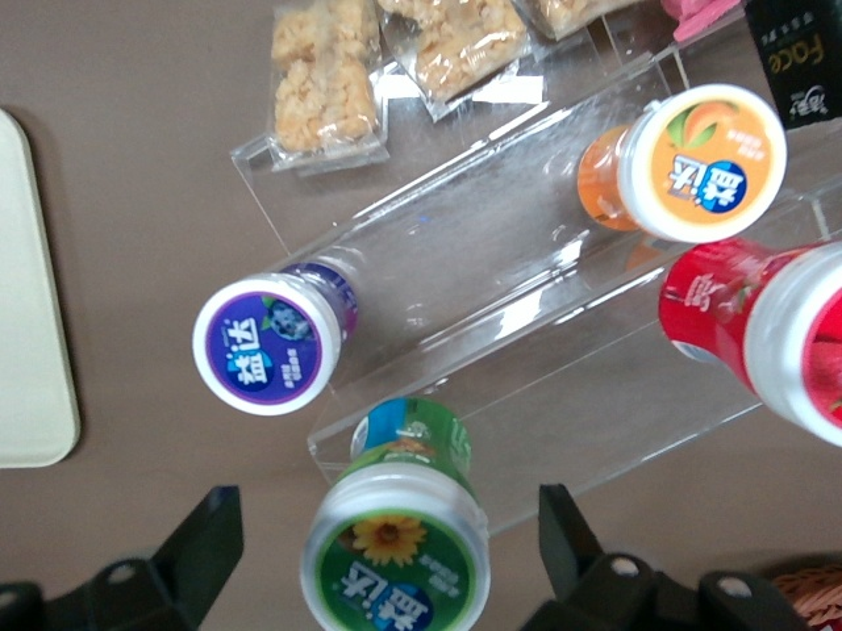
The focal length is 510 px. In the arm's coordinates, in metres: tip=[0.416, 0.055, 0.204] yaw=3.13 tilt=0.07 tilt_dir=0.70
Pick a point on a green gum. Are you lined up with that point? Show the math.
Green gum: pixel (399, 546)
Where the gripper would land: (395, 490)
Error right in the picture ≈ 0.003 m
Error up in the picture ≈ -0.008 m
Picture right, in the arm's axes = (cos(yaw), sin(yaw)) = (cos(3.13), sin(3.13)) = (-1.000, 0.012)
Picture up, in the arm's axes = (-sin(yaw), cos(yaw)) = (-0.012, -1.000)
Move = error right × picture right + error up × picture up = 0.003 × (-1.000, 0.012) + (-0.008) × (-0.012, -1.000) = (-0.003, 0.008) m
Goal = tip + move = (0.416, 0.055) + (-0.003, 0.008) = (0.413, 0.063) m
Length of the move = √((-0.003)² + 0.008²) = 0.009 m
Lined up (within 0.02 m)? 0.009 < 0.02, so yes
